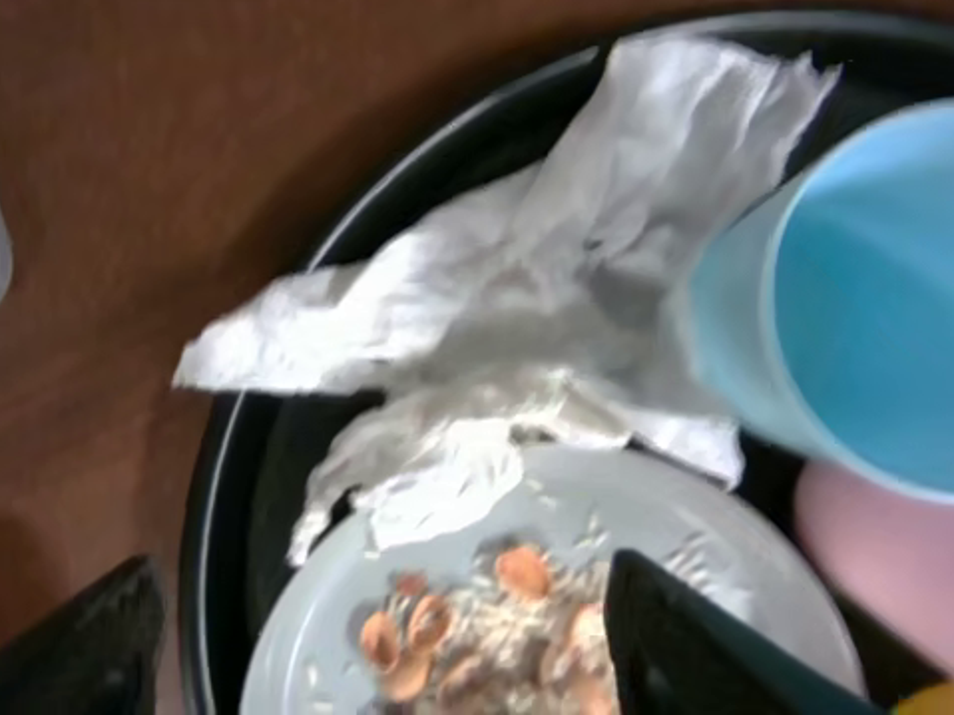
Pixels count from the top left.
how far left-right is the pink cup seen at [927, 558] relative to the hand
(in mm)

123 millimetres to the right

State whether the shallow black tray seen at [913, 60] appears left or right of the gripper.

Right

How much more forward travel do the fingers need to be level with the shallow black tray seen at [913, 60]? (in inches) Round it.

Around 6 inches

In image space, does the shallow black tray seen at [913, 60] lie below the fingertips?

No

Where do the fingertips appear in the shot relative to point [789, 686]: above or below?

Above

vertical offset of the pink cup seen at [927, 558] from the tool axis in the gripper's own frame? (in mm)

33 millimetres down

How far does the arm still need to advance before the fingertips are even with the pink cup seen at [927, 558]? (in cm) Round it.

Around 4 centimetres

